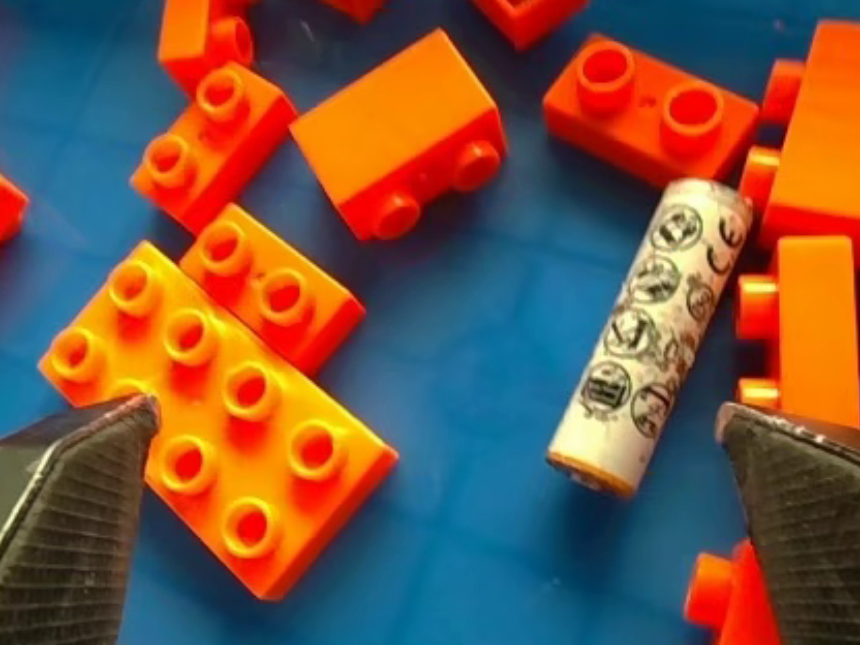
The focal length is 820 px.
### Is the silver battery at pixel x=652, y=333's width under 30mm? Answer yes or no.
yes

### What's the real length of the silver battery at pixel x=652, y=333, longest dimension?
roughly 50mm

